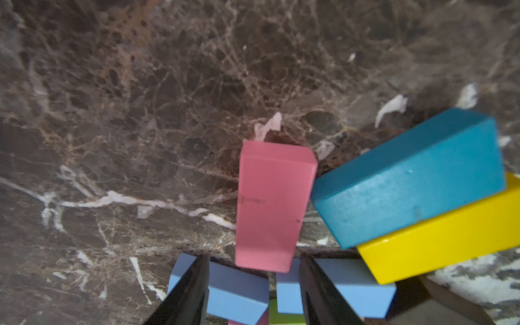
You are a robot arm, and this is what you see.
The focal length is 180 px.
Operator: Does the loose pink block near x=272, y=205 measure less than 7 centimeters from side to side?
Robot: yes
